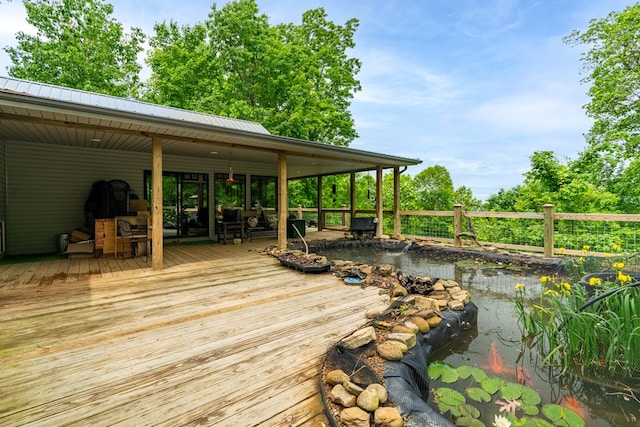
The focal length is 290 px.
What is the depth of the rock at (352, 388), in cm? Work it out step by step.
Edges: (342, 382), (361, 392)
True size: about 12.5 cm
Size in pixels = sqrt((361 - 342)^2 + (392 - 382)^2) = 21 px
Distance = focal length * true size / size in pixels = 290 * 12.5 / 21 = 172.6 cm
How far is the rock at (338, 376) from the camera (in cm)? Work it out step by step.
Edges: (325, 380), (347, 375)
True size: about 14.8 cm
Size in pixels = sqrt((347 - 325)^2 + (380 - 375)^2) = 23 px
Distance = focal length * true size / size in pixels = 290 * 14.8 / 23 = 186.6 cm
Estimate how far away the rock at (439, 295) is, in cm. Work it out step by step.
Edges: (428, 295), (448, 295)
True size: about 24.2 cm
Size in pixels = 448 - 428 = 20 px
Distance = focal length * true size / size in pixels = 290 * 24.2 / 20 = 350.9 cm
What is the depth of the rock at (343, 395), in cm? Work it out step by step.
Edges: (332, 388), (354, 406)
True size: about 16.8 cm
Size in pixels = sqrt((354 - 332)^2 + (406 - 388)^2) = 28 px
Distance = focal length * true size / size in pixels = 290 * 16.8 / 28 = 174.0 cm
